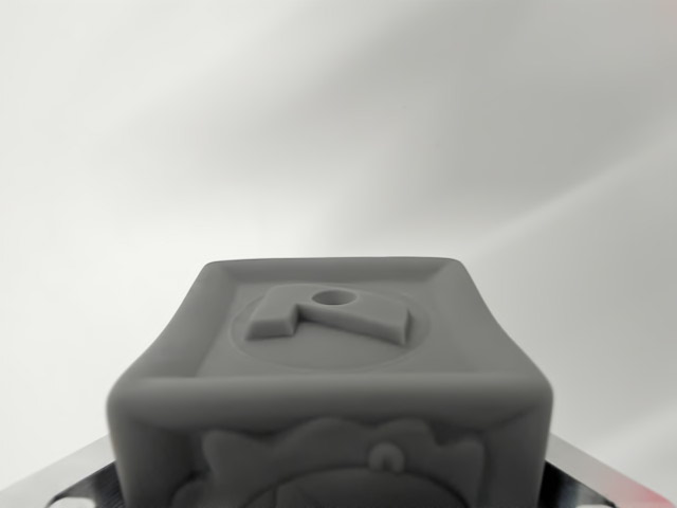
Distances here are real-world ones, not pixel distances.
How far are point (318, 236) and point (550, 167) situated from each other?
0.101m

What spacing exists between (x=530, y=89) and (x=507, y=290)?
8.5cm

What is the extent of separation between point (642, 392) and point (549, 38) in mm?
165

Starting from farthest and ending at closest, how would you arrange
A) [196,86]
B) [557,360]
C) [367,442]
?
1. [557,360]
2. [196,86]
3. [367,442]

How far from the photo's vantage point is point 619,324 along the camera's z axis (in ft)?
0.795

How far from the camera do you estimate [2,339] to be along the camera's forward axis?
0.813ft

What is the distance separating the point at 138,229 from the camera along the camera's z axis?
23.2 cm

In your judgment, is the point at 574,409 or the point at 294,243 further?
the point at 574,409

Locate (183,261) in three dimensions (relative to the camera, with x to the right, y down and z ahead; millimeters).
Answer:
(-72, 3, 236)

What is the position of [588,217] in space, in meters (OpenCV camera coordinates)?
(0.103, -0.016, 0.228)

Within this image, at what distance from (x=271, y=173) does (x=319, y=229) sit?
0.103 ft

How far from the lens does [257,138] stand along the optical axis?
0.220 m

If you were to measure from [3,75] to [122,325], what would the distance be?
0.113 meters

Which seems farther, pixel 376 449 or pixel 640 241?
pixel 640 241

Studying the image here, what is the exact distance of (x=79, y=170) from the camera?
22.5 centimetres

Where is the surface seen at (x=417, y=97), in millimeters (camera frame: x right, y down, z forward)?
(28, -63, 215)

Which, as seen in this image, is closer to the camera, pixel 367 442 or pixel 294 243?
pixel 367 442

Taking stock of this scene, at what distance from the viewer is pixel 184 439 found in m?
0.070

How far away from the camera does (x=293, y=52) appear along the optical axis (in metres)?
0.211

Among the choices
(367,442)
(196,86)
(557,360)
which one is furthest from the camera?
(557,360)

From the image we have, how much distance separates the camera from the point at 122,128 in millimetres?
220

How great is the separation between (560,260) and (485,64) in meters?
0.090

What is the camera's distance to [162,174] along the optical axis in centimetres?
22.5
